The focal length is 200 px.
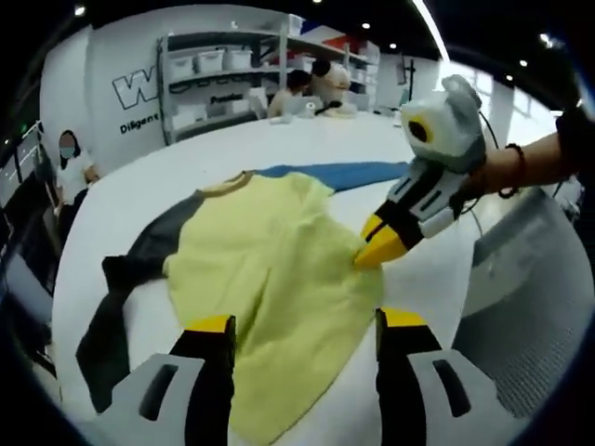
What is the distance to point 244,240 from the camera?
10.21 inches

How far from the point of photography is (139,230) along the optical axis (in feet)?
0.91

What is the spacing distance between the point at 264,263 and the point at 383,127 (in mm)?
1140

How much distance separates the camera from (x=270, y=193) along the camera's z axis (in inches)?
13.98

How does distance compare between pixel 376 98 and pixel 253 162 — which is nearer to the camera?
pixel 253 162

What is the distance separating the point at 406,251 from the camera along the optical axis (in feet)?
0.50

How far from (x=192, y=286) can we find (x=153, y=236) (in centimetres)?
14.2

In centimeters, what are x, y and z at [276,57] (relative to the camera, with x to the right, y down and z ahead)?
(-36.8, -244.0, 213.5)

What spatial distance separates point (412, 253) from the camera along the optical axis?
24.4 centimetres

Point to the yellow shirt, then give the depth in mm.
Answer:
[270, 279], 182 mm

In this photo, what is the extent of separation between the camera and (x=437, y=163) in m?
0.15

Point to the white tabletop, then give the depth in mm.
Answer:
[139, 195], 386 mm

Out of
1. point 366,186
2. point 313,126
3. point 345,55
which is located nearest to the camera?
point 366,186

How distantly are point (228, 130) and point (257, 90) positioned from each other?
1.63m

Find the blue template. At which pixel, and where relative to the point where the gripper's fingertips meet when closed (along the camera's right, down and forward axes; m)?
(339, 174), offset (0.089, -0.160, 0.307)

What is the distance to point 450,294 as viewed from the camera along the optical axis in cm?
18.4

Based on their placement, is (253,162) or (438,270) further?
(253,162)

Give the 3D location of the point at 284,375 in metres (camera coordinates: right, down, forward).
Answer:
(-0.014, 0.129, 0.130)

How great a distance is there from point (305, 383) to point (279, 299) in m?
0.08

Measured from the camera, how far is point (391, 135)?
2.816ft
